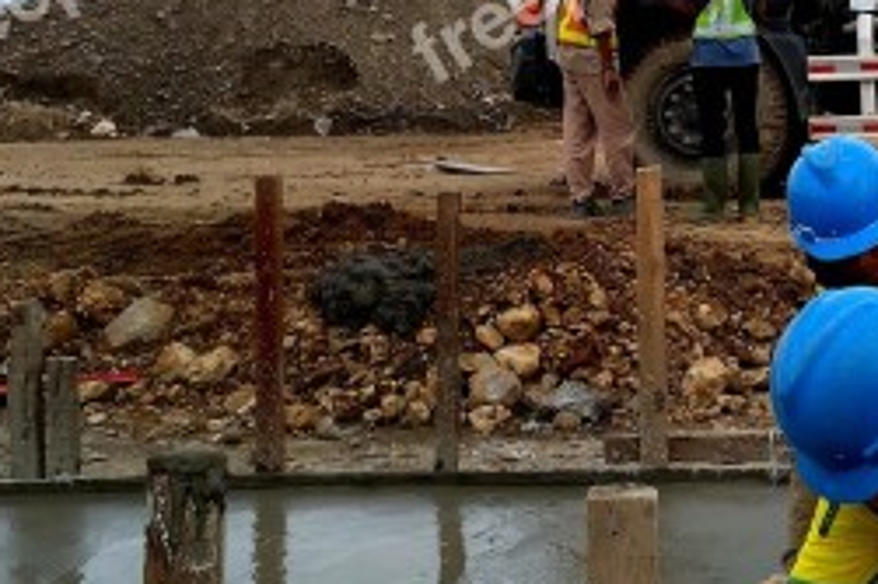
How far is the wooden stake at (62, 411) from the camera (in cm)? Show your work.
Opposite edges: (61, 357), (64, 481)
Real span ≈ 35.7 cm
Span in pixels = sqrt((64 - 61)^2 + (481 - 357)^2) = 124 px
Focal length ≈ 1930 px
Depth = focal length * real span / span in pixels = 1930 * 35.7 / 124 = 555.7 cm
